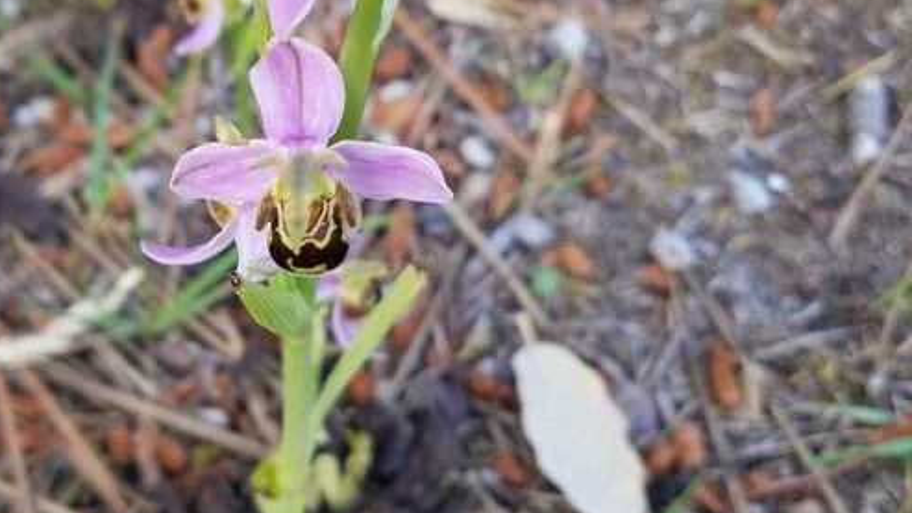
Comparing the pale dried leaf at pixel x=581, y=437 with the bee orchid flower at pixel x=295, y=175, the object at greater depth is the pale dried leaf.
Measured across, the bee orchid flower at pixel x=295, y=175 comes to 2.8 cm.
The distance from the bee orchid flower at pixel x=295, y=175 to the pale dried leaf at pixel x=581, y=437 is 7.4 cm.
